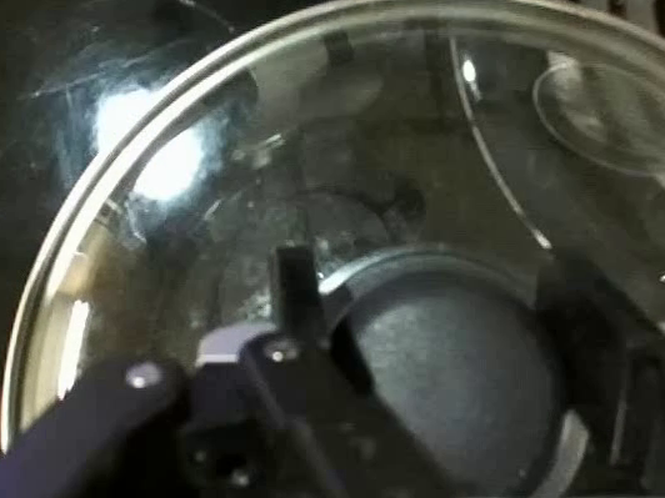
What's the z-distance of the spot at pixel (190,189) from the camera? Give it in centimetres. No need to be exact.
About 22 cm.
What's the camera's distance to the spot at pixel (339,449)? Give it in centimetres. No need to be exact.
About 10 cm.
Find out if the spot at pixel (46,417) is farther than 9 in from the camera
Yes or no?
No.
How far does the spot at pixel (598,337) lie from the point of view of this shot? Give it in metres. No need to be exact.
About 0.15 m.
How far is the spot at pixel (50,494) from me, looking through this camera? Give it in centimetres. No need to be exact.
About 9 cm.
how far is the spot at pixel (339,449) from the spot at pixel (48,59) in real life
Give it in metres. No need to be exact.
About 0.22 m.
